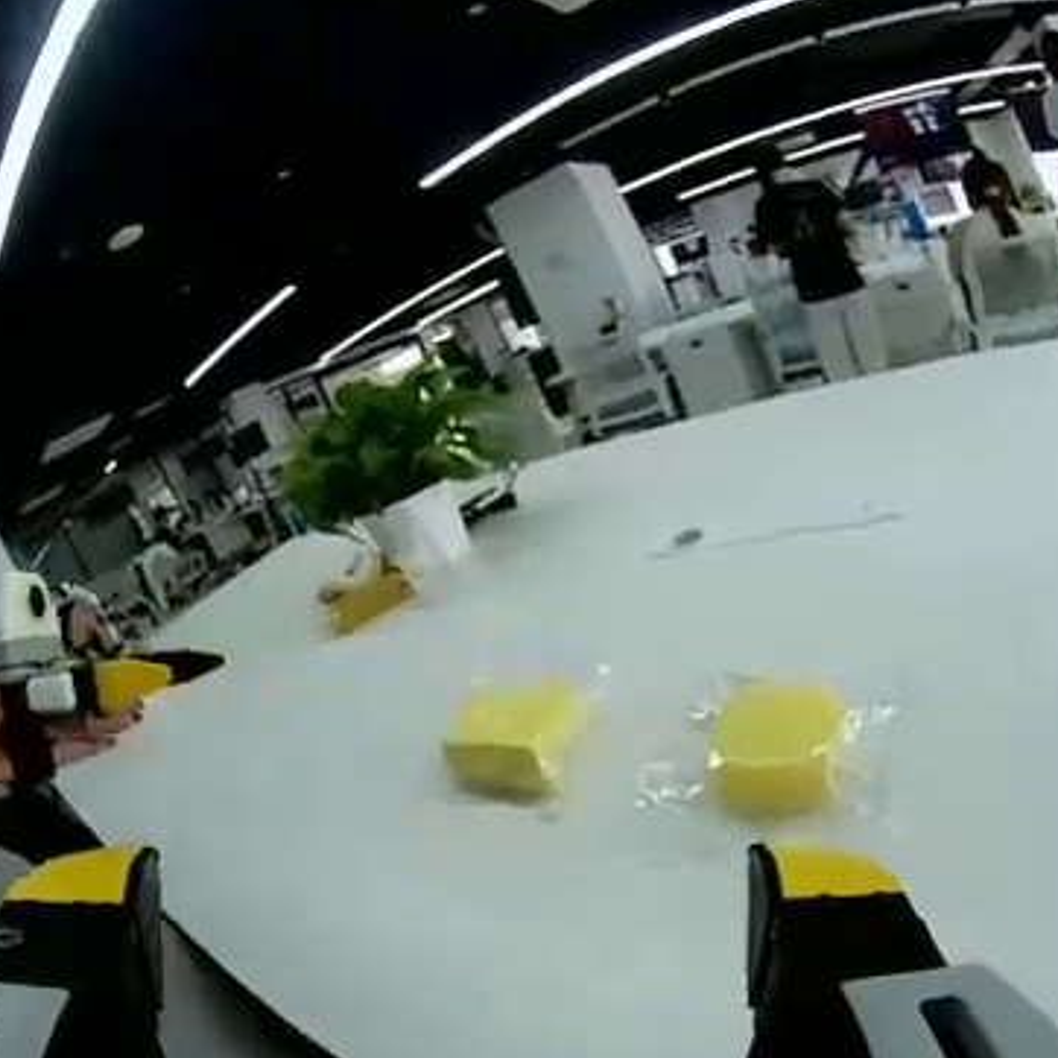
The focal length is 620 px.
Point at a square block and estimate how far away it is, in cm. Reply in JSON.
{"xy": [515, 735], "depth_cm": 41.4}
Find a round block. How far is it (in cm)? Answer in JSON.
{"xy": [781, 743], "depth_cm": 28.5}
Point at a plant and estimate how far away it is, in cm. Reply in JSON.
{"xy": [390, 448], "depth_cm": 88.8}
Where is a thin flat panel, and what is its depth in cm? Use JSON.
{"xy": [784, 527], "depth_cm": 57.8}
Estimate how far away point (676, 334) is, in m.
3.002
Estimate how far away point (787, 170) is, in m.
1.971
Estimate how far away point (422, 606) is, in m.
0.885
